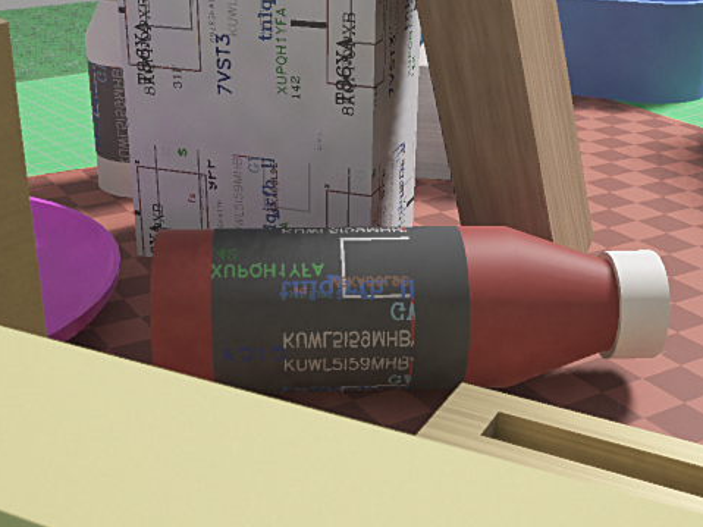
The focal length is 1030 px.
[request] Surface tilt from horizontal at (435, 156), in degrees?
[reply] 90°
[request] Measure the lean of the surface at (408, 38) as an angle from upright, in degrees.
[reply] 0°
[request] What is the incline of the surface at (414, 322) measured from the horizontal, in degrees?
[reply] 74°
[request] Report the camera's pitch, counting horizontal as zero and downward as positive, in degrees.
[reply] 23°
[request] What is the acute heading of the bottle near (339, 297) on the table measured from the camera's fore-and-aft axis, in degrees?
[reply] 86°
